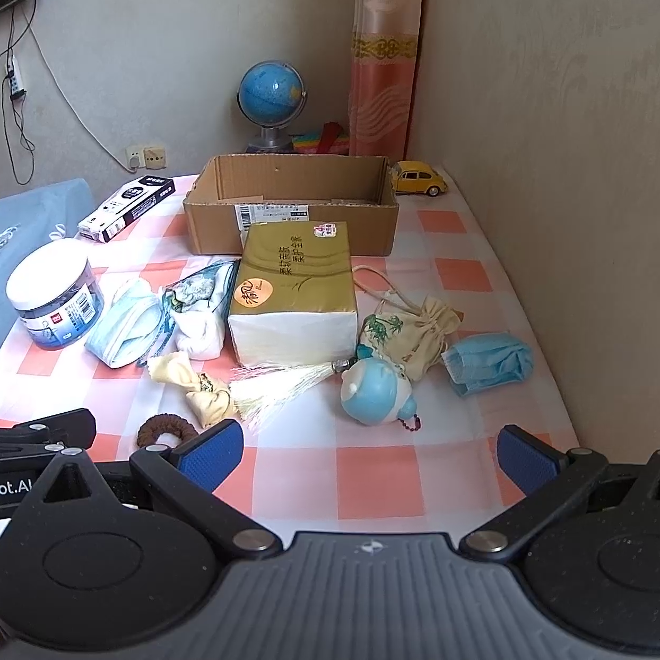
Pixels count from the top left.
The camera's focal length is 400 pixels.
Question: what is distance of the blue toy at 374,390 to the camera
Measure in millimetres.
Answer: around 260 mm

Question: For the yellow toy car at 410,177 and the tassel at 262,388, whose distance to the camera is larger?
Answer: the yellow toy car

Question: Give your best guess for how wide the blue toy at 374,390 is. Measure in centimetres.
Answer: around 5.0 cm

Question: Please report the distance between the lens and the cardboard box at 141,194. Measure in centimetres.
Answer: around 48.6 cm

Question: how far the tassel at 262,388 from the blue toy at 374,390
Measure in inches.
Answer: around 3.9 in

